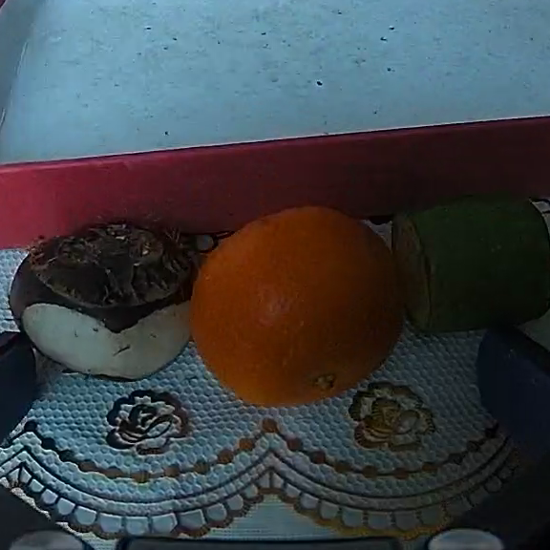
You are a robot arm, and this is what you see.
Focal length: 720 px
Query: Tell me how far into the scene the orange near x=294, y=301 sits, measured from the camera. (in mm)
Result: 125
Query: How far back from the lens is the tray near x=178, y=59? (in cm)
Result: 26.2
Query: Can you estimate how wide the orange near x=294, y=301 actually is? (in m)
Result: 0.041
